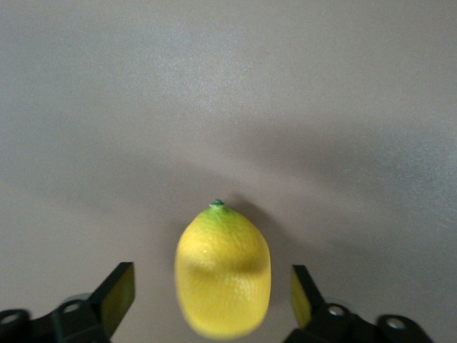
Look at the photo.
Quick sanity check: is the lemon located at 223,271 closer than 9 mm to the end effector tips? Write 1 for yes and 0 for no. 0
